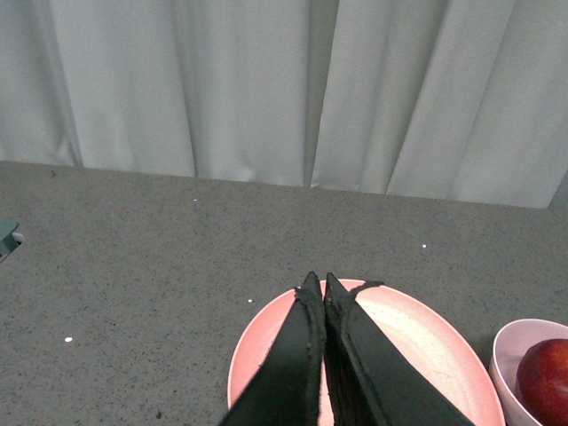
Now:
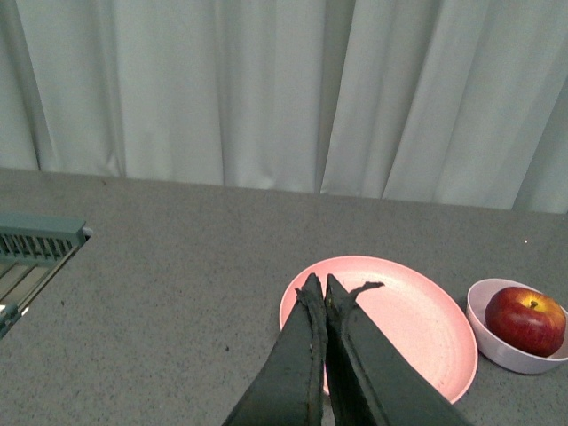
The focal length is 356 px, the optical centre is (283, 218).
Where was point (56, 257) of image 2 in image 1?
out of view
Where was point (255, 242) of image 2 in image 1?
[221, 254]
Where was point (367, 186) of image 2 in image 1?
[368, 179]
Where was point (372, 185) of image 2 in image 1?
[374, 178]
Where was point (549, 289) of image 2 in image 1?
out of view
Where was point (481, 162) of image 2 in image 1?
[512, 151]
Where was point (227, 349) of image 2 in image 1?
[159, 415]
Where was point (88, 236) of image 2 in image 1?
[19, 243]
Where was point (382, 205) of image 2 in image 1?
[385, 203]
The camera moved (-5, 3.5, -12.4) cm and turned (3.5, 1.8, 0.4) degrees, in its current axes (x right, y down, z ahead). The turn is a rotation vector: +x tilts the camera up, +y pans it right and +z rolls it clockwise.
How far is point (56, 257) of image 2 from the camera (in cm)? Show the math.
Same point in image 1: out of view, so can't triangulate
Depth: about 61.6 cm
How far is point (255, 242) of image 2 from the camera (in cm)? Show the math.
Same point in image 1: (221, 254)
Lens distortion: small
With the camera's turn undone = (221, 254) rotated by (-3.5, -1.8, -0.4) degrees = (209, 277)
Disparity in x = 209 - 255 = -46 px
Pixels from centre = 209 - 283 = -74 px
Depth = (focal length * move right - pixels from centre * move ahead) / disparity = (356 * (-5) - (-74) * (-12.4)) / (-46) = (-1780 - 917.6) / (-46) = -2697.6 / (-46) = 58.6 cm
